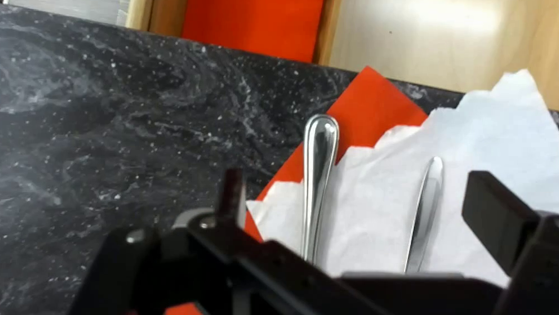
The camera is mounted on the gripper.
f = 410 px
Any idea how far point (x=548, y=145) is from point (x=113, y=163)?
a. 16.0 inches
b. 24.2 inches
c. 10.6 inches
c
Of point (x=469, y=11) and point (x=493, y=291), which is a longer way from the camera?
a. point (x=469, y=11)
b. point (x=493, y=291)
a
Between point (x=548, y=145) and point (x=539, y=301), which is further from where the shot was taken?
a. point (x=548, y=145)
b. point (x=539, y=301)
a
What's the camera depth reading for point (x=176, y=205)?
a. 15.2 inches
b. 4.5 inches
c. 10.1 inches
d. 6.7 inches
c
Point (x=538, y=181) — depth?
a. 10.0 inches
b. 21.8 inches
a
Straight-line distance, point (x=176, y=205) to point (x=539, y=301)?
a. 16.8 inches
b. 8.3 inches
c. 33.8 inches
b
